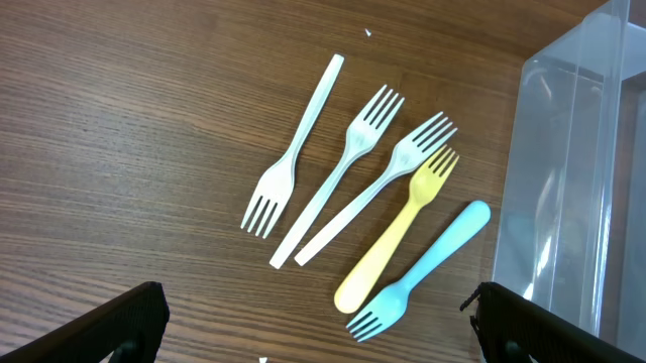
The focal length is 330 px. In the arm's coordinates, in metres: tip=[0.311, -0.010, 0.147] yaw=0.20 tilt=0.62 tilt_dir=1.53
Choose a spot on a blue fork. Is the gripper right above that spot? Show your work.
Blue fork: at (385, 309)
Going straight down, the gripper lands at: (286, 256)
Error right in the image ~ 0.075 m
Error up in the image ~ -0.039 m
Image right, in the arm's axes = (cos(yaw), sin(yaw)) = (cos(0.20), sin(0.20)) = (0.980, 0.199)
Image up, in the arm's axes = (-sin(yaw), cos(yaw)) = (-0.199, 0.980)
Move = error right * image right + error up * image up = 0.075 * (0.980, 0.199) + (-0.039) * (-0.199, 0.980) = (0.081, -0.023) m
Target = tip + move = (0.311, -0.010) + (0.081, -0.023) = (0.392, -0.033) m
Length of the move = sqrt(0.081**2 + (-0.023)**2) = 0.084 m
Lined up (within 0.02 m)? 0.084 >= 0.02, so no
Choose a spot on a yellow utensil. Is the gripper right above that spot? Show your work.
Yellow utensil: at (431, 174)
Going straight down, the gripper lands at: (286, 256)
Error right in the image ~ 0.120 m
Error up in the image ~ 0.068 m
Image right, in the arm's axes = (cos(yaw), sin(yaw)) = (cos(0.20), sin(0.20)) = (0.980, 0.199)
Image up, in the arm's axes = (-sin(yaw), cos(yaw)) = (-0.199, 0.980)
Move = error right * image right + error up * image up = 0.120 * (0.980, 0.199) + 0.068 * (-0.199, 0.980) = (0.104, 0.091) m
Target = tip + move = (0.311, -0.010) + (0.104, 0.091) = (0.415, 0.081) m
Length of the move = sqrt(0.104**2 + 0.091**2) = 0.138 m
Lined up (within 0.02 m)? 0.138 >= 0.02, so no
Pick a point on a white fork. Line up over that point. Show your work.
White fork: at (366, 129)
Going straight down, the gripper lands at: (286, 256)
Error right in the image ~ 0.064 m
Error up in the image ~ 0.103 m
Image right, in the arm's axes = (cos(yaw), sin(yaw)) = (cos(0.20), sin(0.20)) = (0.980, 0.199)
Image up, in the arm's axes = (-sin(yaw), cos(yaw)) = (-0.199, 0.980)
Move = error right * image right + error up * image up = 0.064 * (0.980, 0.199) + 0.103 * (-0.199, 0.980) = (0.042, 0.114) m
Target = tip + move = (0.311, -0.010) + (0.042, 0.114) = (0.353, 0.104) m
Length of the move = sqrt(0.042**2 + 0.114**2) = 0.121 m
Lined up already (within 0.02 m)? 0.121 >= 0.02, so no
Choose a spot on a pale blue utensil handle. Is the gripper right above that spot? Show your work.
Pale blue utensil handle: at (471, 220)
Going straight down, the gripper lands at: (286, 256)
Error right in the image ~ 0.155 m
Error up in the image ~ 0.030 m
Image right, in the arm's axes = (cos(yaw), sin(yaw)) = (cos(0.20), sin(0.20)) = (0.980, 0.199)
Image up, in the arm's axes = (-sin(yaw), cos(yaw)) = (-0.199, 0.980)
Move = error right * image right + error up * image up = 0.155 * (0.980, 0.199) + 0.030 * (-0.199, 0.980) = (0.146, 0.060) m
Target = tip + move = (0.311, -0.010) + (0.146, 0.060) = (0.457, 0.050) m
Length of the move = sqrt(0.146**2 + 0.060**2) = 0.158 m
Lined up (within 0.02 m)? 0.158 >= 0.02, so no
